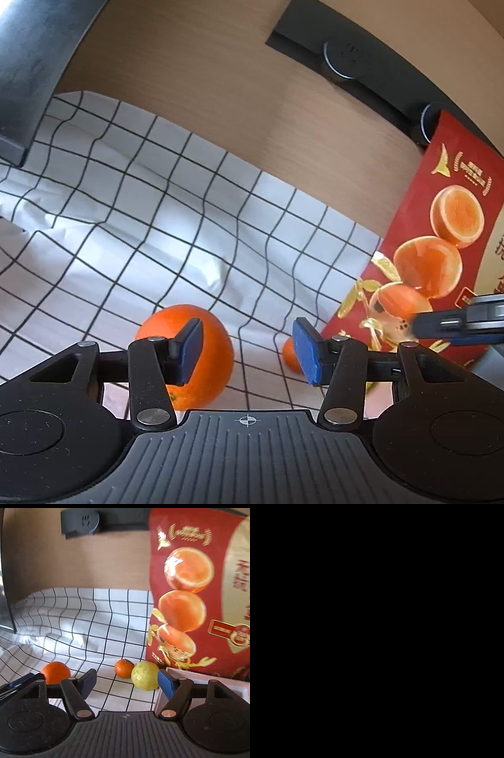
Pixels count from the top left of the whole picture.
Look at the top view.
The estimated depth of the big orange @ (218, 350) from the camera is 19.9 cm.
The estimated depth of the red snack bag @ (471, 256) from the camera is 32.1 cm.
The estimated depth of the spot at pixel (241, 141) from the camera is 35.9 cm.
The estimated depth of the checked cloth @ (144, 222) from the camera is 31.2 cm.
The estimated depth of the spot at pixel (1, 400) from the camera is 5.2 cm.
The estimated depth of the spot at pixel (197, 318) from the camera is 13.7 cm.
